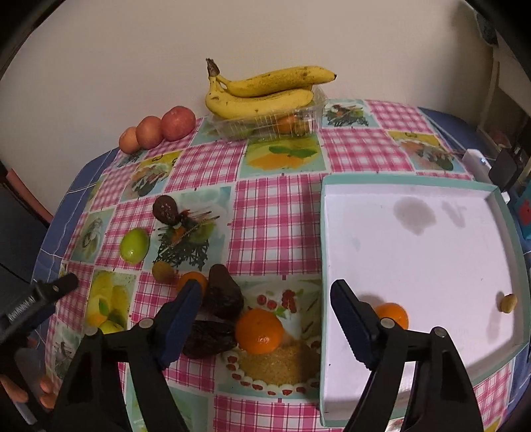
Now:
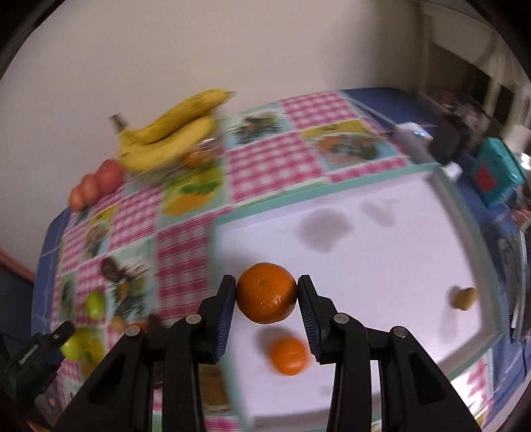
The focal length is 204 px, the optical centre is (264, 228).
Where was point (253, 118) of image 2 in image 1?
[341, 107]
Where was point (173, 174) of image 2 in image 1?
[262, 133]
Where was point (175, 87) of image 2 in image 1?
[271, 56]
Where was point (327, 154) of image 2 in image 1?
[412, 154]
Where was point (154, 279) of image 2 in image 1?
[226, 228]
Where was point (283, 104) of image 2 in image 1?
[369, 104]
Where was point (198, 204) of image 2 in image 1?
[291, 164]
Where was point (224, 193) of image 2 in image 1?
[322, 160]
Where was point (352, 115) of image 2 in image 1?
[428, 130]
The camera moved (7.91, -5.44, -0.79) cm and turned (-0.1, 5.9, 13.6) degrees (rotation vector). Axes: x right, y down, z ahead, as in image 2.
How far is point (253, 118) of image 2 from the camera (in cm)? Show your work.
Same point in image 1: (341, 107)
Lens distortion: too large to triangulate
Depth by eye: about 35.3 cm
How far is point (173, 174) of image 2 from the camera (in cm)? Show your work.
Same point in image 1: (262, 133)
Lens distortion: too large to triangulate
Depth by eye: about 30.2 cm
